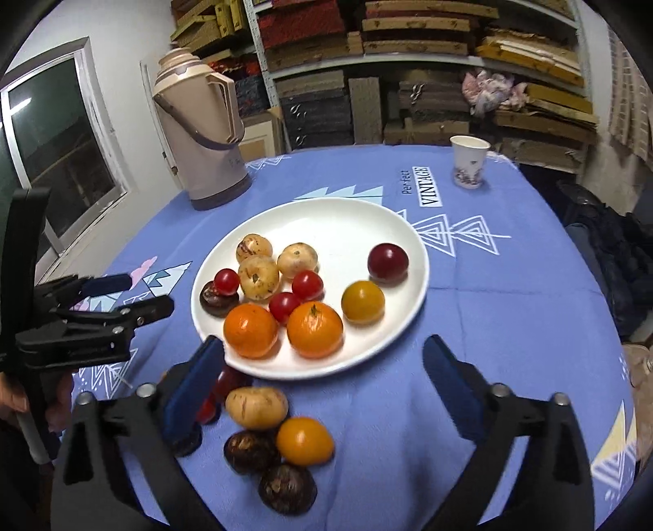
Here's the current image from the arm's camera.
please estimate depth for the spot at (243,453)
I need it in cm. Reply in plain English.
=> That's 13.3 cm.
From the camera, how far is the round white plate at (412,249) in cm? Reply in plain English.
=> The round white plate at (412,249) sits about 25.4 cm away.
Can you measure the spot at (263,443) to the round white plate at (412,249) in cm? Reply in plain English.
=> The distance is about 22.8 cm.
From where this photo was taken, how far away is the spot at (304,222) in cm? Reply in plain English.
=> I'd estimate 35.1 cm.
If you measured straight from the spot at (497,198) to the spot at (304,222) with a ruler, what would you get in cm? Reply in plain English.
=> Roughly 32.9 cm in a straight line.
